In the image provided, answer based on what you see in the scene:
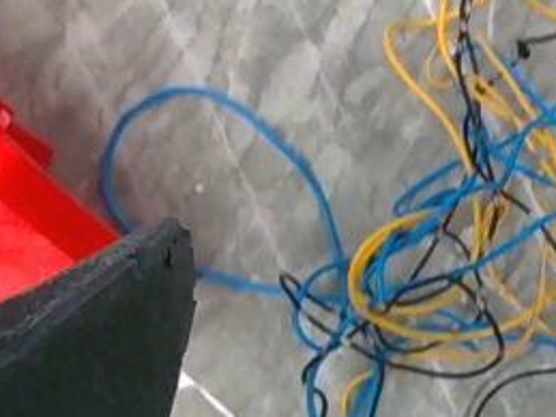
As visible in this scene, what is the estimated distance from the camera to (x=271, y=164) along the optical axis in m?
0.287

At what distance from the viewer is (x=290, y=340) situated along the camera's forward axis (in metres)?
0.282

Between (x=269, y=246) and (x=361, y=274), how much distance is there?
1.13 inches

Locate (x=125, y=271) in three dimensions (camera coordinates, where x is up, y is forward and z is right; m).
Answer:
(-0.008, 0.126, -0.019)

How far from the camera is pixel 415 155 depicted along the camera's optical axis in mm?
287

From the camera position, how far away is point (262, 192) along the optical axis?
28.6 centimetres

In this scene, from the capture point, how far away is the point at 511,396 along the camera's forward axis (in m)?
0.282

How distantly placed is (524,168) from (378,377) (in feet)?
0.258

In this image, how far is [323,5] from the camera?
0.955ft

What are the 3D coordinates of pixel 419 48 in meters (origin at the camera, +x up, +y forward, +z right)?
(0.051, 0.290, 0.045)

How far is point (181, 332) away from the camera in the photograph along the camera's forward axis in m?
0.150

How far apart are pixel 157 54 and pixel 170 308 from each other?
158 mm

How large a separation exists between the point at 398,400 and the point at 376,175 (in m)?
0.068

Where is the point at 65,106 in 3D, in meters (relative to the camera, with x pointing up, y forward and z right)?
(0.030, 0.287, -0.060)

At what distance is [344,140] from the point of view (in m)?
0.287

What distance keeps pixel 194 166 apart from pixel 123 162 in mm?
20

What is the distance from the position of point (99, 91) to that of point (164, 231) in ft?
0.503

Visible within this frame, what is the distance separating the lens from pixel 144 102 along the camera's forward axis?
0.287m
